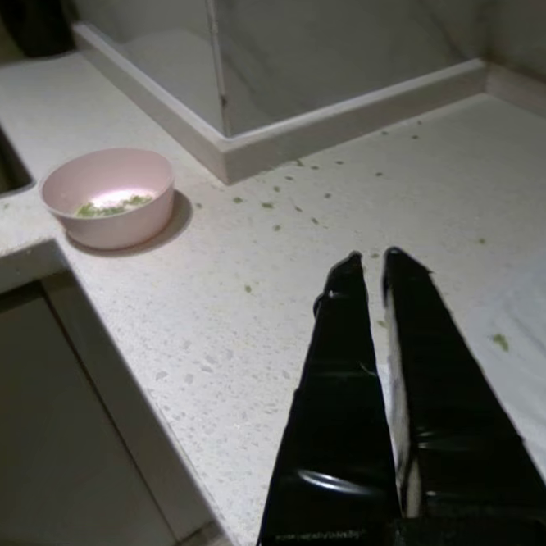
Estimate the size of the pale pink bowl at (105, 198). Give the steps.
Real size ≈ 12.1 cm
Opposite edges: (43, 198), (173, 198)
Apparent size = 173 - 43 = 130 px
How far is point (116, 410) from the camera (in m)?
0.69
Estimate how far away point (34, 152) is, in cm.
61.1
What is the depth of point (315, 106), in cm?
59.9
